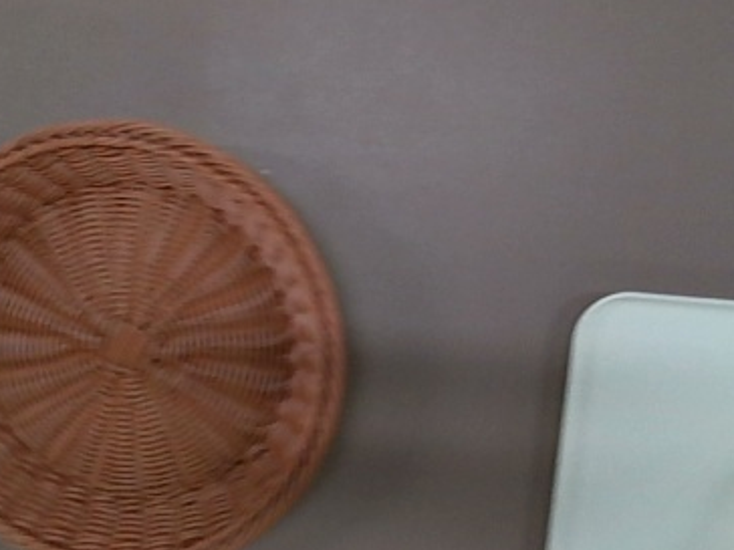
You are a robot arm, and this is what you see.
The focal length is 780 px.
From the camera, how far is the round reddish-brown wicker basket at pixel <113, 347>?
It's 52.1 cm away.
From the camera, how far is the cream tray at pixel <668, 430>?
It's 53.4 cm away.
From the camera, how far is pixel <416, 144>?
It's 52.2 cm away.
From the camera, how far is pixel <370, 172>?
It's 52.4 cm away.
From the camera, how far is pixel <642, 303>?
It's 52.6 cm away.
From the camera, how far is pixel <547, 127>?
It's 52.1 cm away.
